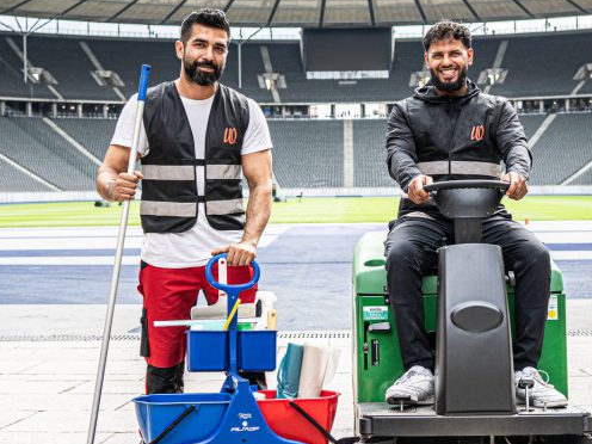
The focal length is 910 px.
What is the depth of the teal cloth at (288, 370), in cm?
385.4
